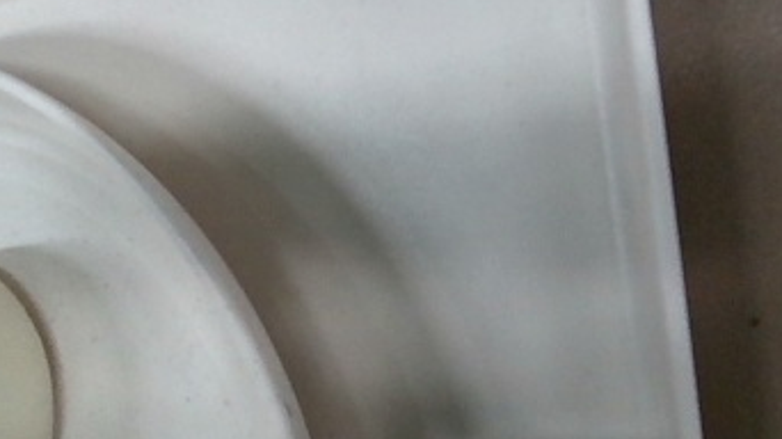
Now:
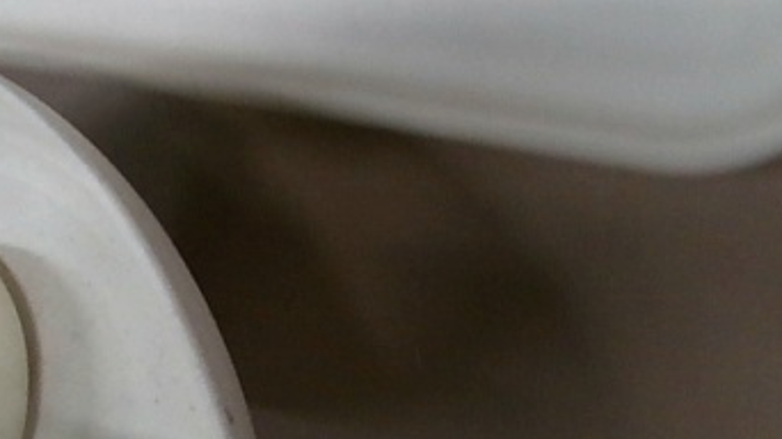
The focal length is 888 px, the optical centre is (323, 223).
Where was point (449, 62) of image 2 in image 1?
out of view
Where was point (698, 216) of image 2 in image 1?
out of view
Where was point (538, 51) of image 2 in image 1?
out of view
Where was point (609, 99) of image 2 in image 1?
out of view
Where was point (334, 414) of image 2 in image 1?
out of view
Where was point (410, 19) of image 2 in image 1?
out of view
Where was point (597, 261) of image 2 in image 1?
out of view
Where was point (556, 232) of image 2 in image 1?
out of view
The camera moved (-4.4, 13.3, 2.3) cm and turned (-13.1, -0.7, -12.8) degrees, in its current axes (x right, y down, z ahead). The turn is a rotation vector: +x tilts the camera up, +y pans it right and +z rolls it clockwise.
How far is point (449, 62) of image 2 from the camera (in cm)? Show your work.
Same point in image 1: out of view, so can't triangulate
Depth: about 17.7 cm
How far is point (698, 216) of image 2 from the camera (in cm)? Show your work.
Same point in image 1: out of view, so can't triangulate
Depth: about 16.3 cm
